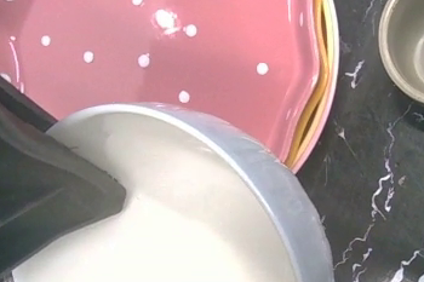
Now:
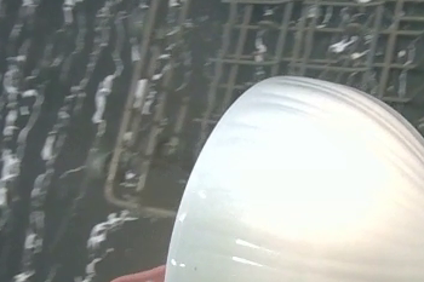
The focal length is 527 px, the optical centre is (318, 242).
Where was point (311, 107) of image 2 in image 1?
out of view
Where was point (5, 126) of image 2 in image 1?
out of view
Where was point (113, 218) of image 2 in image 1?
out of view
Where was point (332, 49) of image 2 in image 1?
out of view
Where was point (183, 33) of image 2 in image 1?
out of view
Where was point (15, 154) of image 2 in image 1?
out of view
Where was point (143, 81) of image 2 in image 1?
out of view
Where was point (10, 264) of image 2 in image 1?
out of view
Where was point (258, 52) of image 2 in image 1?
out of view
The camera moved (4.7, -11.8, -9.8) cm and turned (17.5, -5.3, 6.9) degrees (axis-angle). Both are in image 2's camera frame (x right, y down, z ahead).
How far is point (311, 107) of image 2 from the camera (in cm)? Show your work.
In image 1: out of view, so can't triangulate
Estimated depth ≈ 13.6 cm
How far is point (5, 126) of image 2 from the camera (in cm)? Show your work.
In image 1: out of view, so can't triangulate
Estimated depth ≈ 59.0 cm
